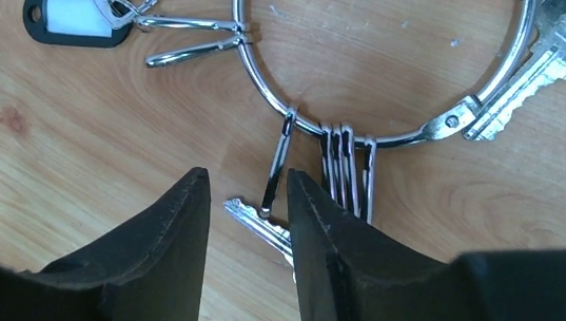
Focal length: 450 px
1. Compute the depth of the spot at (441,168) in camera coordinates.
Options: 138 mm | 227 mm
138 mm
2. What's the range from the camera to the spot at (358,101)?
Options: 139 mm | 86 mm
139 mm
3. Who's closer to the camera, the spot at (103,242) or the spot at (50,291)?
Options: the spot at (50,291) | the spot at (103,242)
the spot at (50,291)
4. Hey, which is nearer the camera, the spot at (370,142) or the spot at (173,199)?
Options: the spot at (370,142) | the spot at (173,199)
the spot at (173,199)
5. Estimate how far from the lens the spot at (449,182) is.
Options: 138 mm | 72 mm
138 mm
